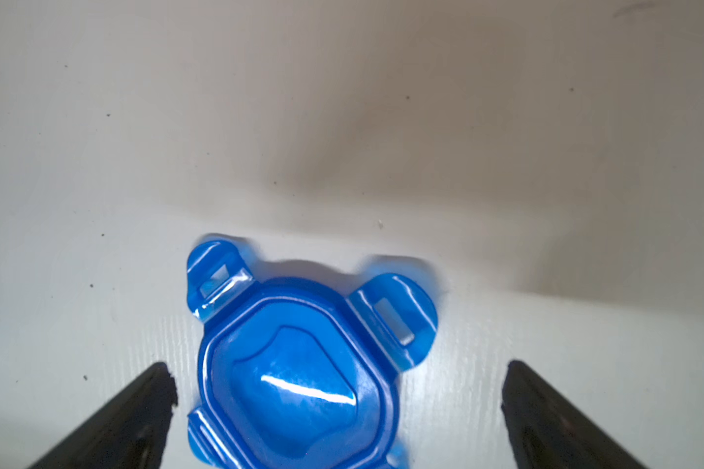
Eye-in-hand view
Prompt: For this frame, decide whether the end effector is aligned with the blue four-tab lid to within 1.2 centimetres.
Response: no

